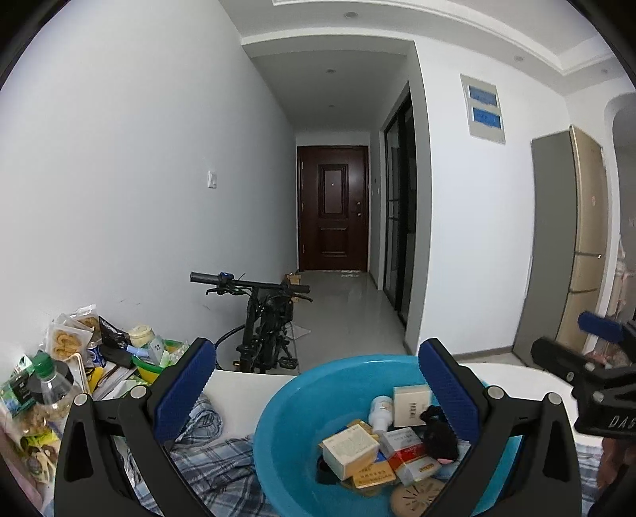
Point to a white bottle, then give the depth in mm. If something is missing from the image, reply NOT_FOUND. (380, 414), 330 mm
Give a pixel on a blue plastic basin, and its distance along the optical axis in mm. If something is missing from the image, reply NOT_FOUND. (278, 402), 295 mm
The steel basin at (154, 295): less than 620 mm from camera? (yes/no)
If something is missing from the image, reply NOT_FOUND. NOT_FOUND
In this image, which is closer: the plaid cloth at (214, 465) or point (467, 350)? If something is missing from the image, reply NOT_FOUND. plaid cloth at (214, 465)
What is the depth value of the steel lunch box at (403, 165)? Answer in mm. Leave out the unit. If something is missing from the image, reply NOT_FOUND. NOT_FOUND
